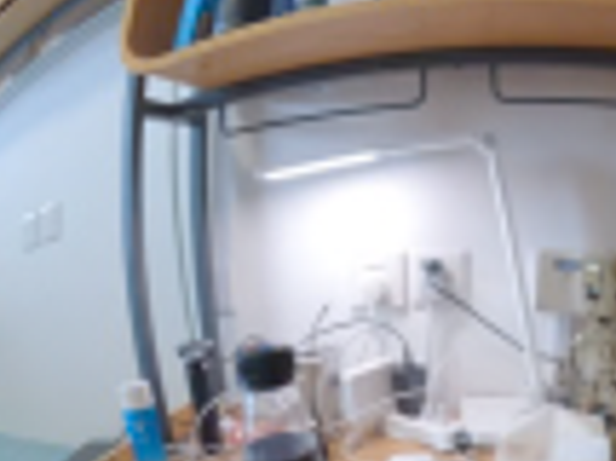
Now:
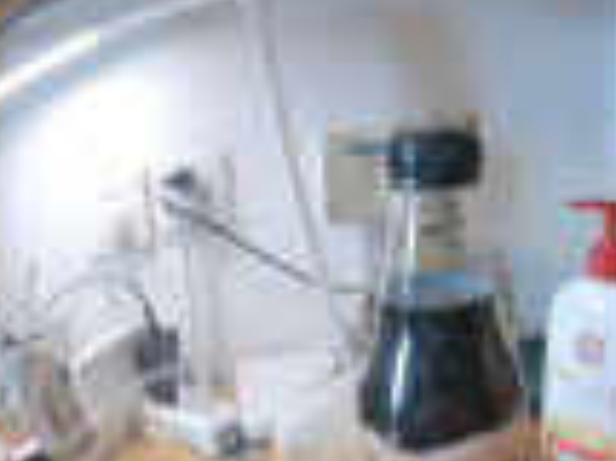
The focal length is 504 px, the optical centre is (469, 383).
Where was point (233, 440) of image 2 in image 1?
[465, 440]
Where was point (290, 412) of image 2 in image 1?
[510, 422]
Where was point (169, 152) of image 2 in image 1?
[423, 245]
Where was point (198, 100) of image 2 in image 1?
[446, 212]
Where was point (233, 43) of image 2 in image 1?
[473, 177]
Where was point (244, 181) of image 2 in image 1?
[478, 274]
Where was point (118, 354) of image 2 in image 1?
[379, 375]
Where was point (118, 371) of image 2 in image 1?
[377, 387]
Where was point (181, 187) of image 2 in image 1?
[431, 271]
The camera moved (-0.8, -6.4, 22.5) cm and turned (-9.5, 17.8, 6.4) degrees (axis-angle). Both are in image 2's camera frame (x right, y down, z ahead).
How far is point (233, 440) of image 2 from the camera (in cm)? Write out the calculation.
Same point in image 1: (465, 440)
Lens distortion: too large to triangulate
Depth ≈ 35.8 cm
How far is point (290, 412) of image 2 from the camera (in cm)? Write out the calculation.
Same point in image 1: (510, 422)
Lens distortion: too large to triangulate
Depth ≈ 33.7 cm
